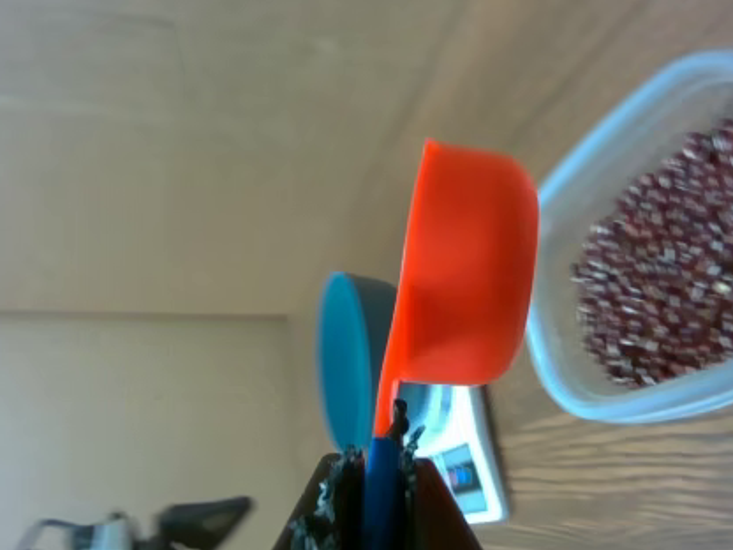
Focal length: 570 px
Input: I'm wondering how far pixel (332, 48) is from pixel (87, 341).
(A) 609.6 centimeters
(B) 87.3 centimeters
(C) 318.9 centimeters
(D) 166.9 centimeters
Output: B
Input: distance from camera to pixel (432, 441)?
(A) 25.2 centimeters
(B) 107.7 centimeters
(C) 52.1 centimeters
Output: C
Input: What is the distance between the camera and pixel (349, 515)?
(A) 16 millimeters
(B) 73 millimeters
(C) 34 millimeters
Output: B
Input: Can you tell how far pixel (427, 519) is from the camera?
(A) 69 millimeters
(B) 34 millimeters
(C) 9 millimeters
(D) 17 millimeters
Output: A
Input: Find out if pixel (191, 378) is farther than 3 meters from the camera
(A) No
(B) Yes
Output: A
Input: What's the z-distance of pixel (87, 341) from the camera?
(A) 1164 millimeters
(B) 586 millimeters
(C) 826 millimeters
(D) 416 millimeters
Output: A
